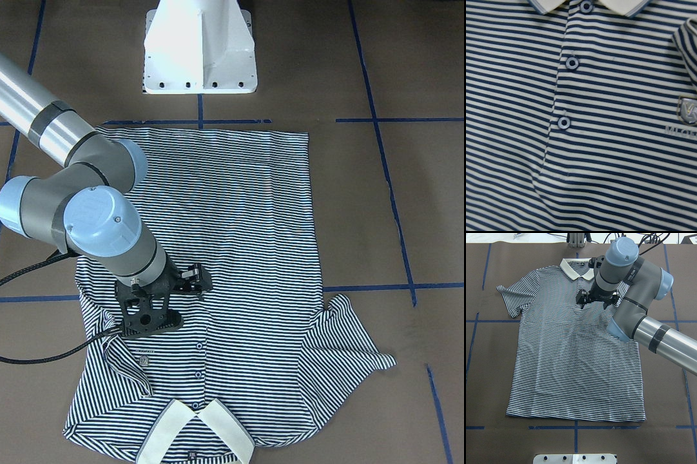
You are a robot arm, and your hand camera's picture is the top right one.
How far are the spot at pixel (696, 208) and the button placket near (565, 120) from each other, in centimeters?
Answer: 11.7 cm
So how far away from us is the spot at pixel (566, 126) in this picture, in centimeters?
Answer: 18.3 cm
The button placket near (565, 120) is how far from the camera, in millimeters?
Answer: 184 mm
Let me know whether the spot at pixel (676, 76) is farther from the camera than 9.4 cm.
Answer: yes
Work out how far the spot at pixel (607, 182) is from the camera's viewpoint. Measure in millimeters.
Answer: 177 mm
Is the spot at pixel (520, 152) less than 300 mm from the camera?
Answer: yes
